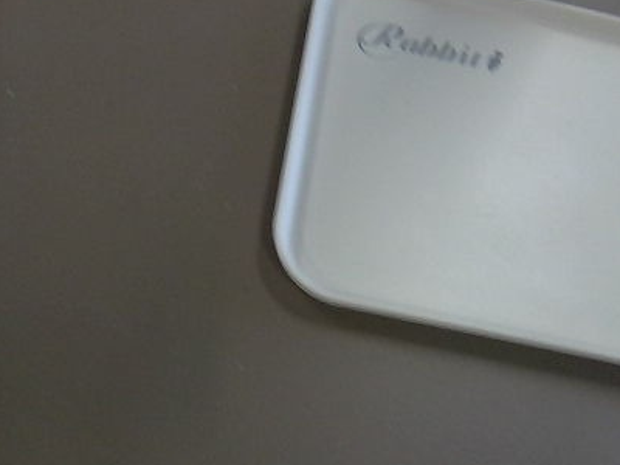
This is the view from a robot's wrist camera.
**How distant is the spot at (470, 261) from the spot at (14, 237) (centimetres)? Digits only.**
22.6

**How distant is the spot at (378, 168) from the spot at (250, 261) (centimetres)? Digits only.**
9.0

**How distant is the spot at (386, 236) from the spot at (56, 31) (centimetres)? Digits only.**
21.5

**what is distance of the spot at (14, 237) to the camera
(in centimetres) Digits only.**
34.0

